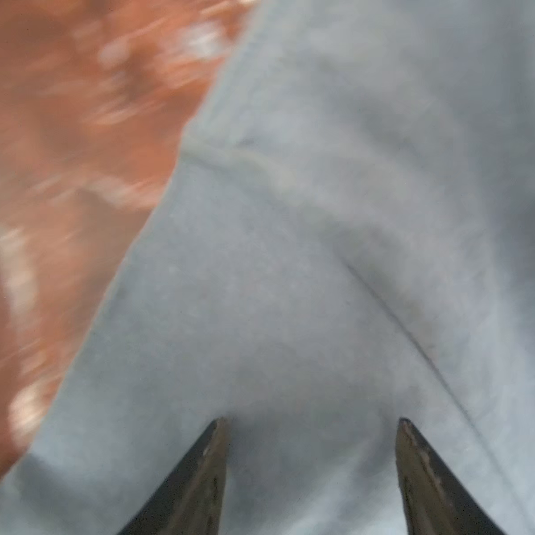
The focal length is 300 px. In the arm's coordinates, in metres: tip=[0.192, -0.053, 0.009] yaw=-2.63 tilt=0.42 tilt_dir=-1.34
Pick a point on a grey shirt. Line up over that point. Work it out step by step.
Grey shirt: at (392, 186)
Where the gripper would land: (304, 428)
Error right in the image ~ 0.030 m
Error up in the image ~ 0.075 m
Image right, in the arm's axes = (cos(yaw), sin(yaw)) = (cos(-2.63), sin(-2.63)) = (-0.872, -0.490)
Image up, in the arm's axes = (-sin(yaw), cos(yaw)) = (0.490, -0.872)
Move = error right * image right + error up * image up = 0.030 * (-0.872, -0.490) + 0.075 * (0.490, -0.872) = (0.011, -0.080) m
Goal = tip + move = (0.192, -0.053) + (0.011, -0.080) = (0.203, -0.133) m
Length of the move = sqrt(0.011**2 + (-0.080)**2) = 0.081 m
Lined up to begin with (within 0.02 m)? 0.081 >= 0.02, so no
